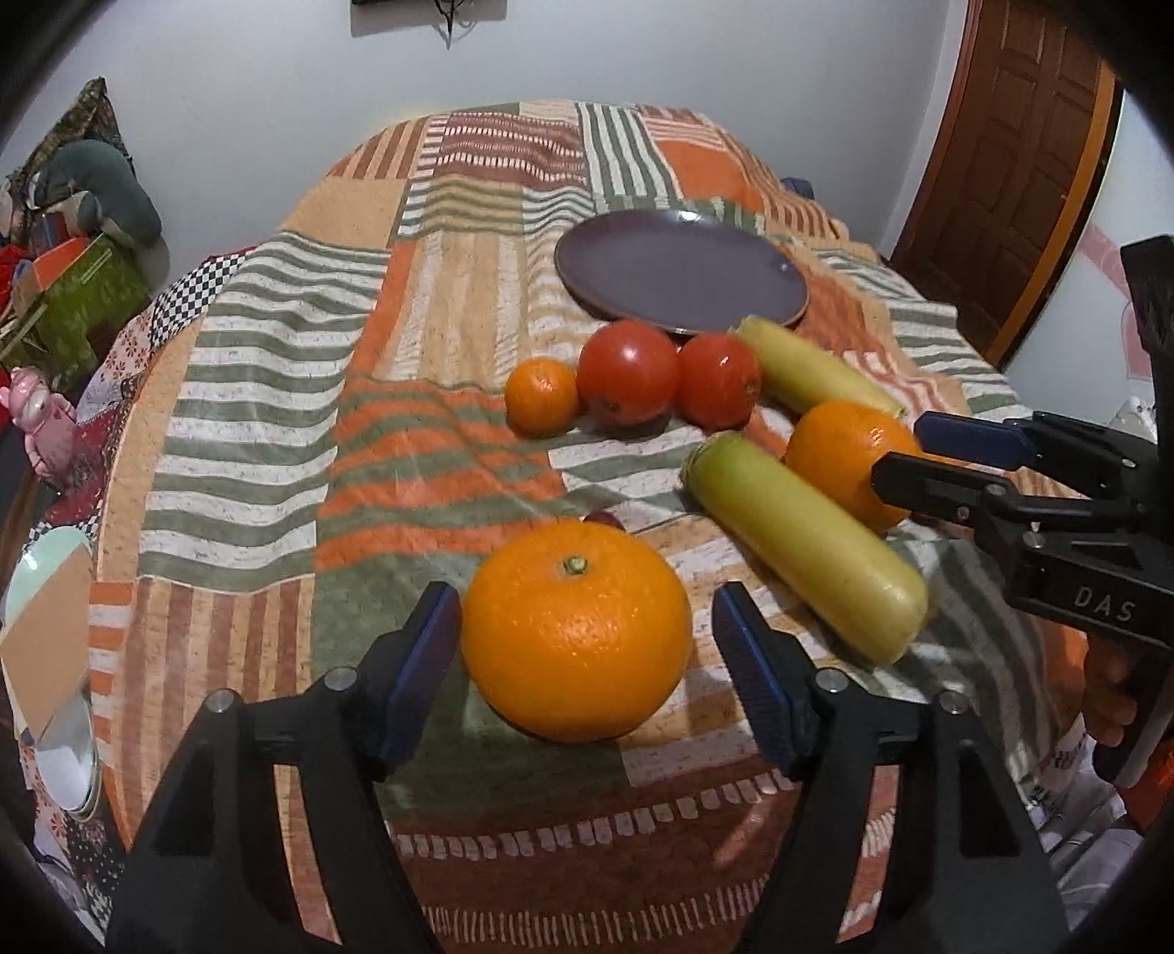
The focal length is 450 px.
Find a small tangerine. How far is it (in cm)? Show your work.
Pixel: (541, 397)
Edges: (535, 357), (547, 437)
Span in the image = sqrt((547 - 535)^2 + (437 - 357)^2) = 81 px
Real span ≈ 3.9 cm
Distance from the camera = focal length * real span / span in the image = 450 * 3.9 / 81 = 21.7 cm
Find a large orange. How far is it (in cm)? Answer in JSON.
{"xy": [575, 630], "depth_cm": 10.4}
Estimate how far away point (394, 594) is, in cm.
15.1
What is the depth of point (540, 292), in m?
0.283
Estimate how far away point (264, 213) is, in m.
0.913
